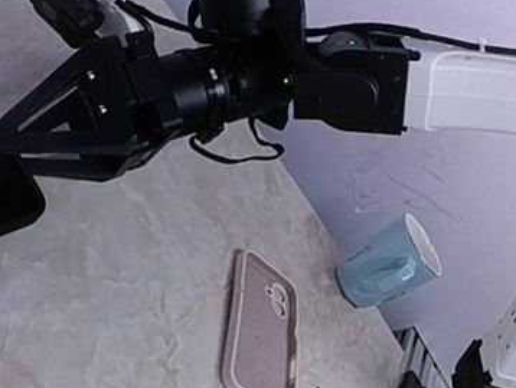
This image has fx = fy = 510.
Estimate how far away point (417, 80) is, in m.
0.286
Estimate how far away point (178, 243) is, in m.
0.417
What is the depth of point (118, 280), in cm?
34.8
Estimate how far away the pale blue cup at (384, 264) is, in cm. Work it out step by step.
True span: about 7.2 cm
Edge pixels: (372, 239), (400, 294)
Apparent span = sqrt((400 - 372)^2 + (294 - 239)^2) = 62 px
Distance = focal length * true span / apparent span = 510 * 7.2 / 62 = 59.2 cm
